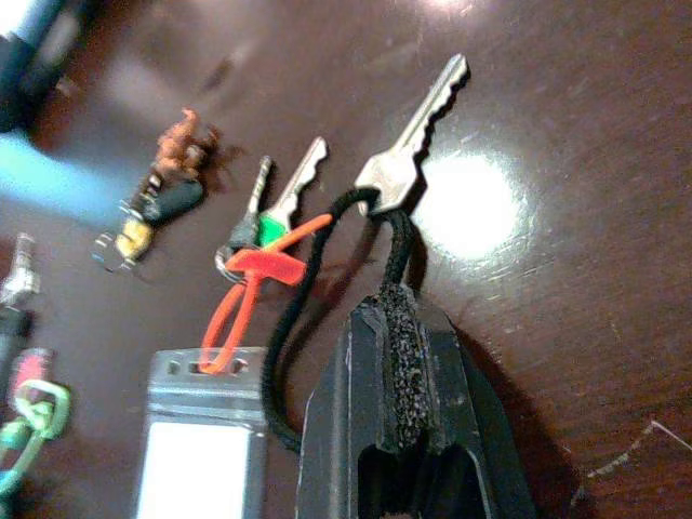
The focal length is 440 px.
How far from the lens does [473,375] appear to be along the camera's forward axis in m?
0.079

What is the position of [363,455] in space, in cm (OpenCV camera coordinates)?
(0.3, 3.0, 6.5)

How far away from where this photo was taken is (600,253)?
8.9 centimetres

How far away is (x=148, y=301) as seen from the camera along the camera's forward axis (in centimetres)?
18.2

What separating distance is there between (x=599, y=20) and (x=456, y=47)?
37 millimetres

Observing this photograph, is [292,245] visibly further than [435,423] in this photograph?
Yes

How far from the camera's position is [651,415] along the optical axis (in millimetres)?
78

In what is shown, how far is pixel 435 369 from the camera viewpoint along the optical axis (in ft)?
0.250

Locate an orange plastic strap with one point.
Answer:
(243, 292)

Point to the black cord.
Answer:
(283, 325)

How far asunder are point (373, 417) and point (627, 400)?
0.049m

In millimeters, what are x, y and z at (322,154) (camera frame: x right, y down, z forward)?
(-8, -34, 146)

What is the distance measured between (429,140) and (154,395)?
129 mm

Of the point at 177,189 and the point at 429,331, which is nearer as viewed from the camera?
the point at 429,331

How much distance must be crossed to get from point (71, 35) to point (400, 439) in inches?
17.19

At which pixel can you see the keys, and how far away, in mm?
[410, 140], 125 mm

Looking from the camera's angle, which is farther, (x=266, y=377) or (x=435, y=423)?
(x=266, y=377)

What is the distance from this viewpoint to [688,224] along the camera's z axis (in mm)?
82

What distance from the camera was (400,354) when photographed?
0.080 meters

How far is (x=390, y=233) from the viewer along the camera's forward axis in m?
0.123
